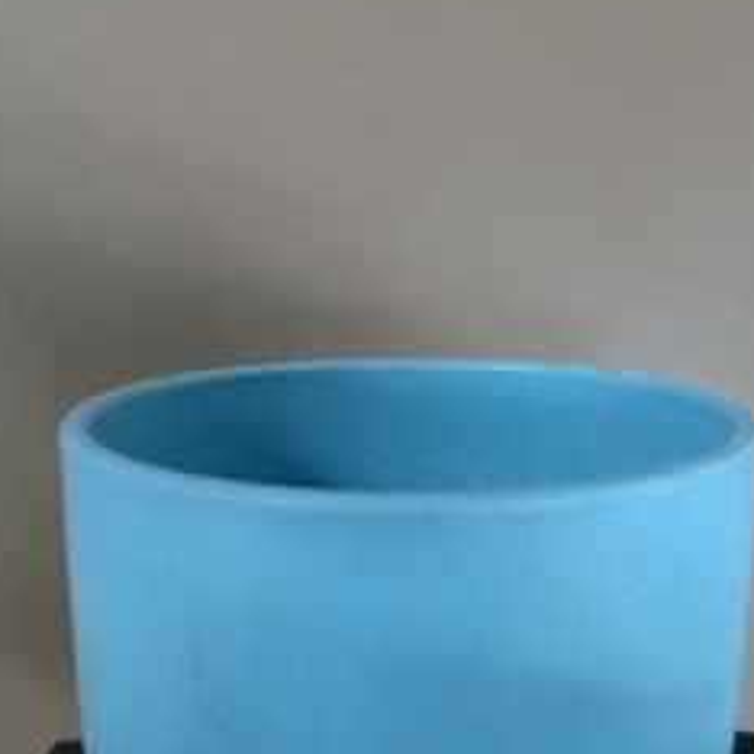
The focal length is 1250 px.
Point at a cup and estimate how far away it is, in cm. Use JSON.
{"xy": [410, 610], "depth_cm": 11.1}
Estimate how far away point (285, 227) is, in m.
0.327
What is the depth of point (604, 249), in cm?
32.8
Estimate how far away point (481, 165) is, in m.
0.328
